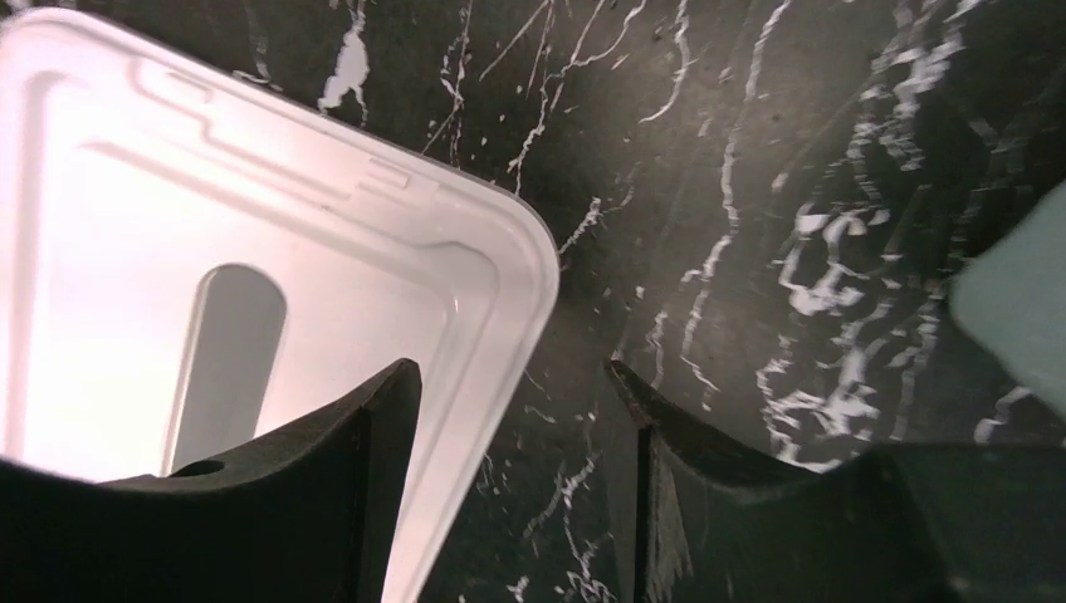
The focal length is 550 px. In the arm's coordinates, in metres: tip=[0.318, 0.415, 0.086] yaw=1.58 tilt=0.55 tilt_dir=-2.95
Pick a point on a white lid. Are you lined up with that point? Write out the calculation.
White lid: pixel (252, 251)
Going straight down, the gripper lands at: (528, 301)
Error right in the image ≈ -0.103 m
Error up in the image ≈ 0.018 m
Image right, in the arm's axes = (cos(yaw), sin(yaw)) = (cos(1.58), sin(1.58)) = (-0.009, 1.000)
Image up, in the arm's axes = (-sin(yaw), cos(yaw)) = (-1.000, -0.009)
Move = error right * image right + error up * image up = -0.103 * (-0.009, 1.000) + 0.018 * (-1.000, -0.009) = (-0.017, -0.103) m
Goal = tip + move = (0.318, 0.415) + (-0.017, -0.103) = (0.301, 0.312) m
Length of the move = sqrt((-0.017)^2 + (-0.103)^2) = 0.104 m
Lined up (within 0.02 m)? 0.104 >= 0.02, so no
